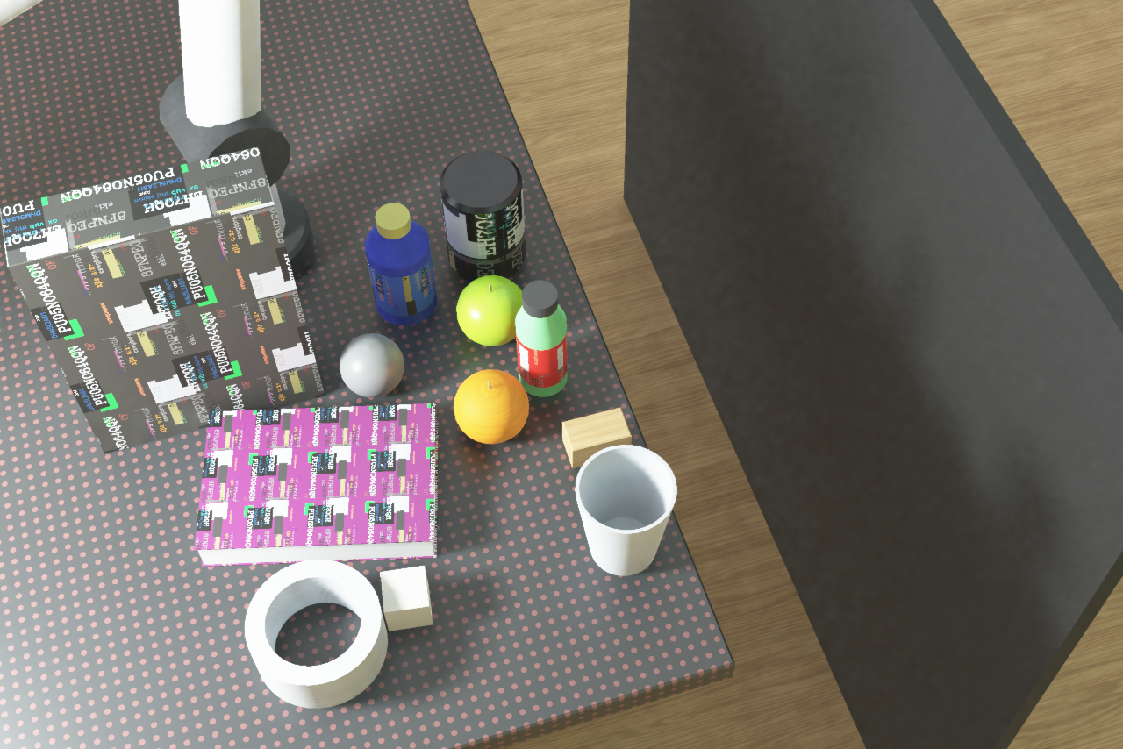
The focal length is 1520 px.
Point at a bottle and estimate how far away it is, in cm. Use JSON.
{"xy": [541, 340], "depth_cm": 128.4}
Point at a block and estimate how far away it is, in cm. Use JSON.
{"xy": [406, 598], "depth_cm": 120.9}
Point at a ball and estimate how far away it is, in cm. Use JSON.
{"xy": [372, 365], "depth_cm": 131.5}
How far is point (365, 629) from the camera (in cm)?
118.2
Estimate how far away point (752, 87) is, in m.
1.84
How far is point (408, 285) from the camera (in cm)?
135.2
